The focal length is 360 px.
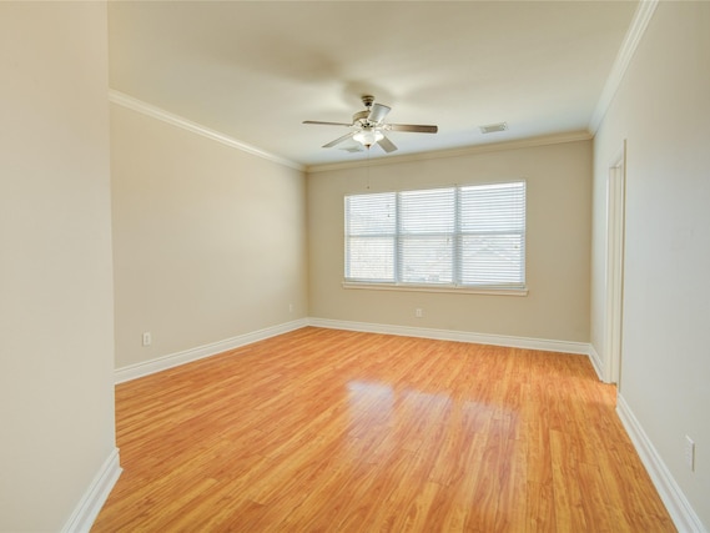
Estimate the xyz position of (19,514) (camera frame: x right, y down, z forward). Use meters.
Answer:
(-1.10, 0.81, 1.18)

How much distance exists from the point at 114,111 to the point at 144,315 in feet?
6.33

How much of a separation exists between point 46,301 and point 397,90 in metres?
2.94

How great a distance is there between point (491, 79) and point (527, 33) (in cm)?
63

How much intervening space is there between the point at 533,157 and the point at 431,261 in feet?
6.26

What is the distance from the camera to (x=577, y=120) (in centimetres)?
390

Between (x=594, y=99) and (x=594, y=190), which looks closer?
(x=594, y=99)

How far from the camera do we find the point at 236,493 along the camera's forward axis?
185cm

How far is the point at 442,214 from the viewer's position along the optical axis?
16.9 feet

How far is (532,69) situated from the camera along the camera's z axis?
9.25 ft

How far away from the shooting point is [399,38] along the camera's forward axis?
2426 mm

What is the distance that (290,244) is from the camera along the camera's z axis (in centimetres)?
578

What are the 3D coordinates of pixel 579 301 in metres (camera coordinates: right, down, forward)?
(2.79, 0.43, 4.39)

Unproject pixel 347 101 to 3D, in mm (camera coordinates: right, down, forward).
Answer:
(-69, -1583, 3429)

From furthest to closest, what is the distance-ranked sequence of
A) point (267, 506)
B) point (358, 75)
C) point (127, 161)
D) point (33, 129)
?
point (127, 161) → point (358, 75) → point (267, 506) → point (33, 129)

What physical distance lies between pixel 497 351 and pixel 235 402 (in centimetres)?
321

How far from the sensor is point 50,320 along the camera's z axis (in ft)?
4.66

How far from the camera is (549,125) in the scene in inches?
160

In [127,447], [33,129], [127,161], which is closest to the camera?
[33,129]

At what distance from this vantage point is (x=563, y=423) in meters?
2.58

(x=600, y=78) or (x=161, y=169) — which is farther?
(x=161, y=169)

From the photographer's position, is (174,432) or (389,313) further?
(389,313)

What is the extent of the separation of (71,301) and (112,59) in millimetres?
2103
